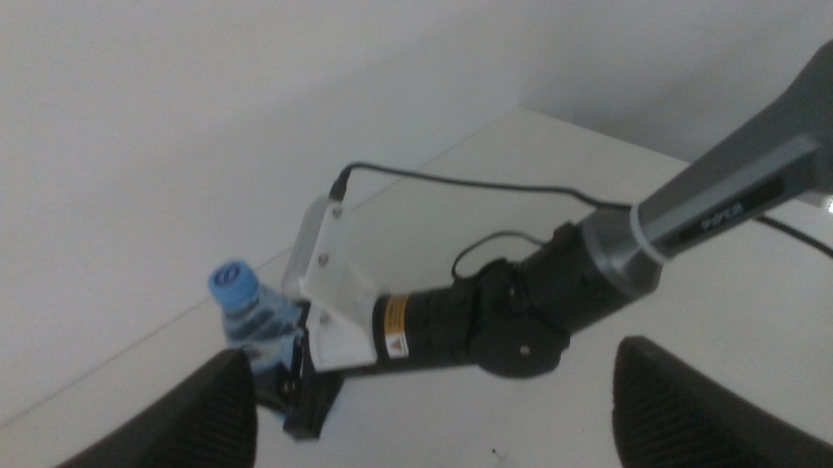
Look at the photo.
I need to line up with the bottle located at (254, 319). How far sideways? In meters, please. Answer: left 0.120
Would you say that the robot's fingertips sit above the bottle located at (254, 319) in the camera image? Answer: no
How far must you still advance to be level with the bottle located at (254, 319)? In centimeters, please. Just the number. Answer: 27.2
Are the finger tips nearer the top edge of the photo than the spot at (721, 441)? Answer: yes
